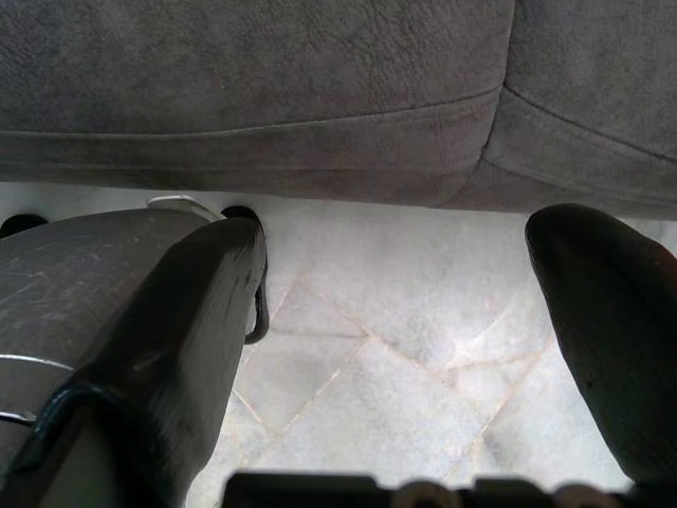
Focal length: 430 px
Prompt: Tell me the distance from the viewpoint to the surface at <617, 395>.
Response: 7.2 centimeters.

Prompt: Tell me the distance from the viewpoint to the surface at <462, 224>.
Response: 63.7 centimeters.

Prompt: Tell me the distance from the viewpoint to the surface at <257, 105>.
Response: 20.8 centimeters.

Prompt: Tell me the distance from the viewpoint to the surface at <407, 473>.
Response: 65.9 centimeters.

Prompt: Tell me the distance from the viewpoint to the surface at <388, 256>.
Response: 62.6 centimeters.

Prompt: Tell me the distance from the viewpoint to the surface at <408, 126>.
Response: 22.9 centimeters.

